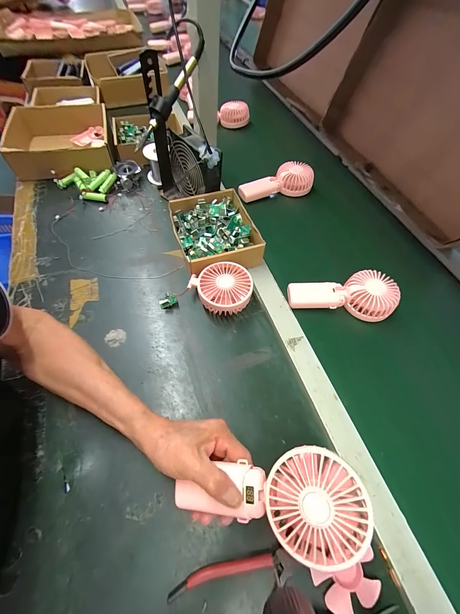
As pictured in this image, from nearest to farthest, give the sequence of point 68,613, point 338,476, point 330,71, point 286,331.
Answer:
1. point 338,476
2. point 68,613
3. point 286,331
4. point 330,71

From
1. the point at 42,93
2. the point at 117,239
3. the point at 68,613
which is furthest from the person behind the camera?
the point at 42,93

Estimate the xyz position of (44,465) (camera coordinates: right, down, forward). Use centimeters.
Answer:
(-22.4, 19.1, 31.9)

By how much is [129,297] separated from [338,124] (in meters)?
0.765

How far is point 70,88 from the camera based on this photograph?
27.57 inches

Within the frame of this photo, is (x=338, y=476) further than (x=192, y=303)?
No

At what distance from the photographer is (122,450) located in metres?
0.333

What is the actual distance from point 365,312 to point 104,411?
0.412 metres

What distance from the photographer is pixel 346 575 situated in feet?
0.910

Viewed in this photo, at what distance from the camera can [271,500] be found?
0.244m

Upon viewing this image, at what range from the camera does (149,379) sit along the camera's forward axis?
38.0cm

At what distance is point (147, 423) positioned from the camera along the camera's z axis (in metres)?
0.295

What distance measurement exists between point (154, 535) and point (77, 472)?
11.5cm

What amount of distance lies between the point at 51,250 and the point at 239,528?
53.0 cm

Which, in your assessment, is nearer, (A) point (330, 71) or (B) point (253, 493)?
(B) point (253, 493)

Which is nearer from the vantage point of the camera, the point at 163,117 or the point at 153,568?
the point at 153,568

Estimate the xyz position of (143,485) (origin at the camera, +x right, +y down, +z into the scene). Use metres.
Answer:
(-0.103, 0.213, 0.315)

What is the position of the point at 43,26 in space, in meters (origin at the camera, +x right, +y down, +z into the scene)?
(-0.665, -0.999, 0.938)

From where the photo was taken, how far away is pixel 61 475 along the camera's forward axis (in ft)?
1.029

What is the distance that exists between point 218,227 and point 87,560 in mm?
478

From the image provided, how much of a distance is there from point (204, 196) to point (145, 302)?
0.238 meters

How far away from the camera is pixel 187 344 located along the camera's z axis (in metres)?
0.411

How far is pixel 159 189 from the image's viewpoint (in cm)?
59.6
